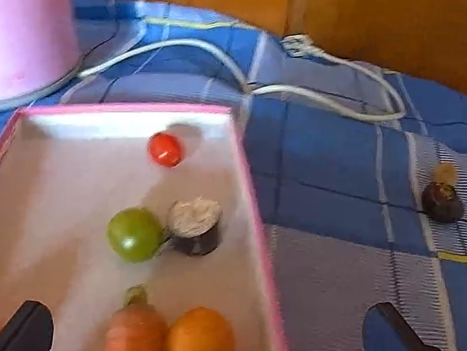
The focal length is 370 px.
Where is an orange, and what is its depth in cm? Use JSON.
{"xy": [197, 348], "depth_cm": 16.6}
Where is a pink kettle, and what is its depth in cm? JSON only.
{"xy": [5, 1], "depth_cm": 27.2}
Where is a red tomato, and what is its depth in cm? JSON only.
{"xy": [164, 147], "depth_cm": 27.7}
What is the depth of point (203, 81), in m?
0.35
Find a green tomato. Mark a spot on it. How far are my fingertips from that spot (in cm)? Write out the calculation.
Where the fingertips would meet: at (206, 291), depth ≈ 13.1 cm
Green tomato: at (137, 235), depth ≈ 21.2 cm
Forward = object depth − fingertip depth = 21.2 − 13.1 = 8.1 cm
Right of the fingertips ≈ -4.0 cm
Down from the fingertips ≈ -1.1 cm
Distance = √(forward² + right² + down²) = √(8.1² + (-4.0)² + (-1.1)²) = 9.1 cm
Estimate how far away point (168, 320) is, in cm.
20.2
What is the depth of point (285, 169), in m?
0.31
